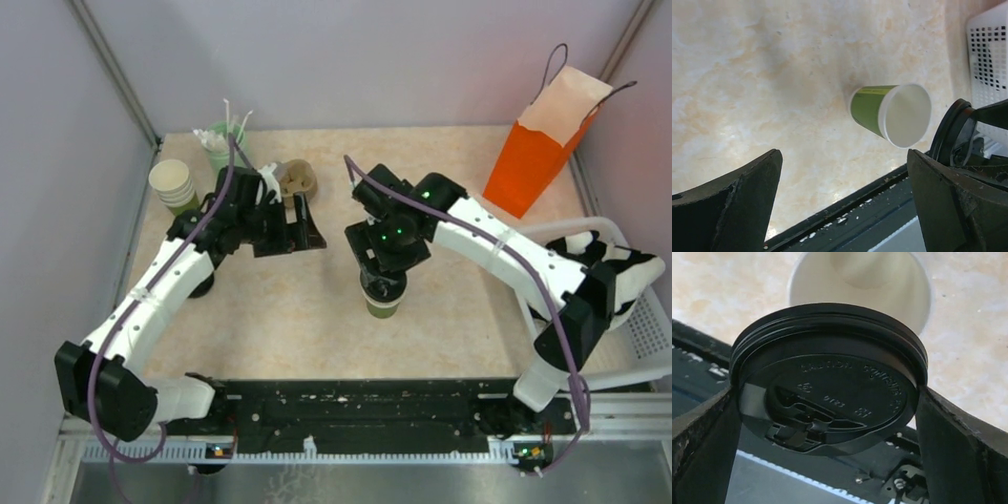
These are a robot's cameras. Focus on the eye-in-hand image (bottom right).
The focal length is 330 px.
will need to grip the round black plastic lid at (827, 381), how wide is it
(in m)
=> Close to 0.08 m.
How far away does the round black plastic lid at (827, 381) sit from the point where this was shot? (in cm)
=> About 13 cm.
